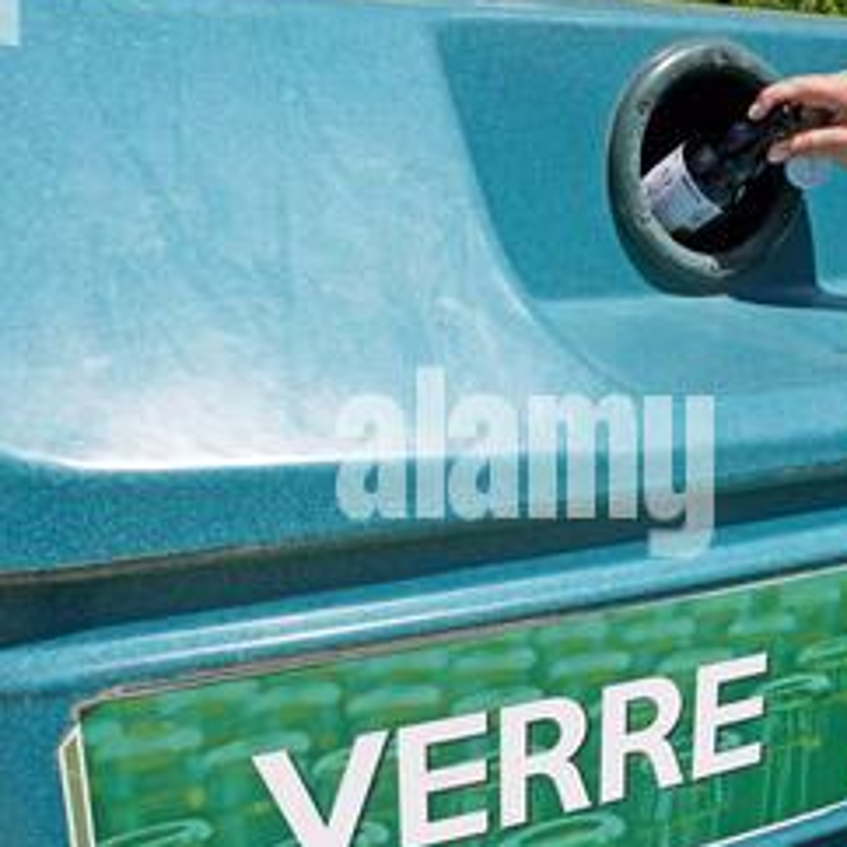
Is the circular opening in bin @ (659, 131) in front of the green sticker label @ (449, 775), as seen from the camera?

No

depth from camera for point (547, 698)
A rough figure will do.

Approximately 2.1 m

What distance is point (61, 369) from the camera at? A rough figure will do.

Approximately 1.9 m

